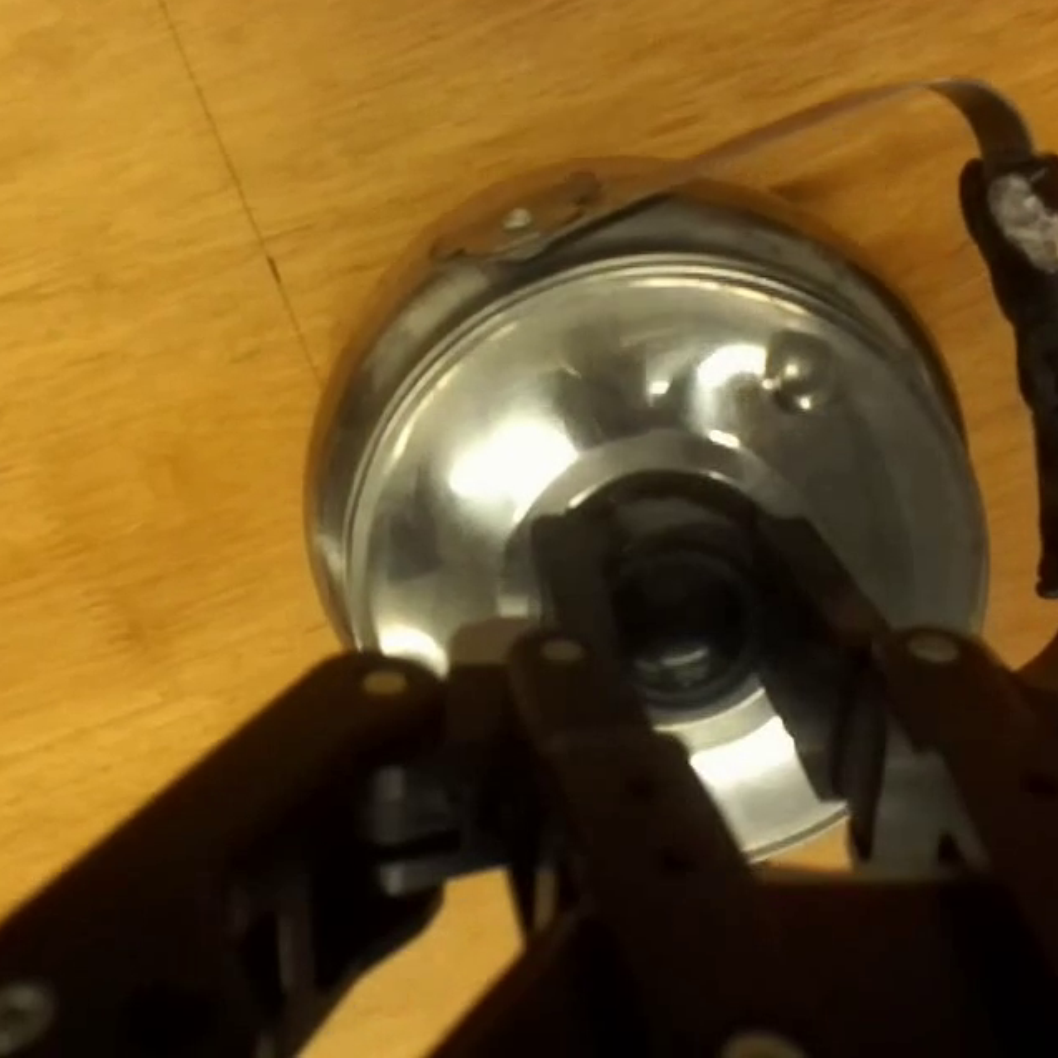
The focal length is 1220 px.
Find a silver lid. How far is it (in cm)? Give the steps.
Pixel: (693, 346)
Endpoints: (314, 454), (950, 404)
Span in the image = sqrt((950 - 314)^2 + (454 - 404)^2) = 638 px
Physical span ≈ 9.7 cm
Distance from the camera = focal length * physical span / span in the image = 1220 * 9.7 / 638 = 18.5 cm
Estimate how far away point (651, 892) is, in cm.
8.5
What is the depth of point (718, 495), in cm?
17.5
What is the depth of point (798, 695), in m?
0.149
